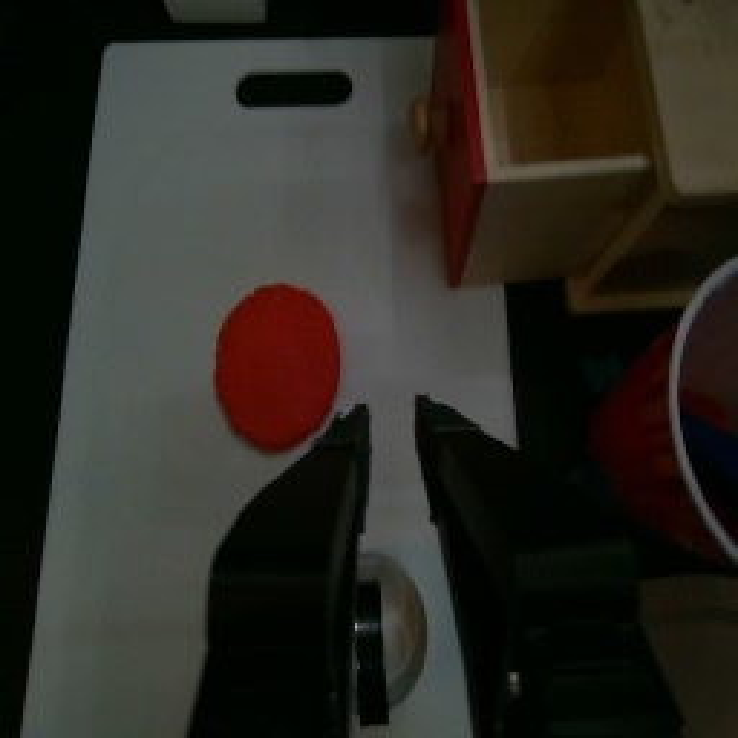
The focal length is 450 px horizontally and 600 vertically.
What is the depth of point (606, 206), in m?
0.199
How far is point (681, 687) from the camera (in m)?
0.211
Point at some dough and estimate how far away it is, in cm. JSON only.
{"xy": [281, 367], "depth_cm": 23.8}
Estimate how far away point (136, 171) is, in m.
0.277
